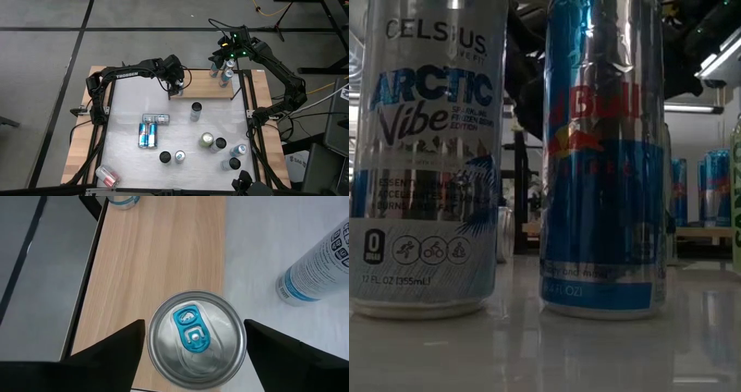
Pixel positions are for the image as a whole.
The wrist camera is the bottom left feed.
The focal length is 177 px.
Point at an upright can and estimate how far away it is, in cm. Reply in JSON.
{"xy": [197, 340], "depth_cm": 9.2}
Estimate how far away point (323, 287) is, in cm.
18.5
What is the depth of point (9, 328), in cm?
124.9
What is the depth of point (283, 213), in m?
0.301
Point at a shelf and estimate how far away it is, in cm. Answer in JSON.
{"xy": [163, 256], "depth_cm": 25.3}
